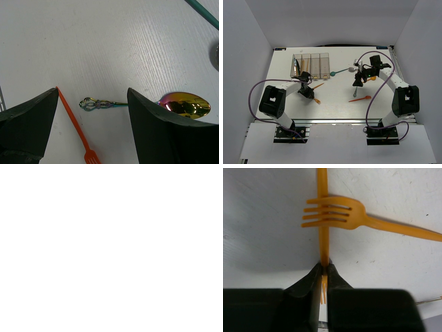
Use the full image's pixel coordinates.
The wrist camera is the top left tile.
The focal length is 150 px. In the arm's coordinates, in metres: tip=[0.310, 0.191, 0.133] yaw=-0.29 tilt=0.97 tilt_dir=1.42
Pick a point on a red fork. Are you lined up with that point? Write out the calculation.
Red fork: at (72, 120)
Spot straight below the gripper: (108, 89)
Gap right in the picture ~ -0.069 m
Gap up in the picture ~ -0.060 m
Picture right, in the arm's axes = (cos(yaw), sin(yaw)) = (cos(-0.29), sin(-0.29)) = (0.958, -0.286)
Picture up, in the arm's axes = (-sin(yaw), cos(yaw)) = (0.286, 0.958)
Move = gap right * picture right + gap up * picture up = -0.069 * (0.958, -0.286) + (-0.060) * (0.286, 0.958) = (-0.083, -0.038) m
Target = tip + move = (0.310, 0.191) + (-0.083, -0.038) = (0.227, 0.153) m
Length of the move = sqrt((-0.083)**2 + (-0.038)**2) = 0.091 m
Lined up (within 0.02 m)? 0.091 >= 0.02, so no
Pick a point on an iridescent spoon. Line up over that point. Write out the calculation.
Iridescent spoon: at (183, 104)
Spot straight below the gripper: (108, 89)
Gap right in the picture ~ 0.117 m
Gap up in the picture ~ -0.021 m
Picture right, in the arm's axes = (cos(yaw), sin(yaw)) = (cos(-0.29), sin(-0.29)) = (0.958, -0.286)
Picture up, in the arm's axes = (-sin(yaw), cos(yaw)) = (0.286, 0.958)
Move = gap right * picture right + gap up * picture up = 0.117 * (0.958, -0.286) + (-0.021) * (0.286, 0.958) = (0.106, -0.054) m
Target = tip + move = (0.310, 0.191) + (0.106, -0.054) = (0.416, 0.137) m
Length of the move = sqrt(0.106**2 + (-0.054)**2) = 0.119 m
Already lined up (within 0.02 m)? 0.119 >= 0.02, so no
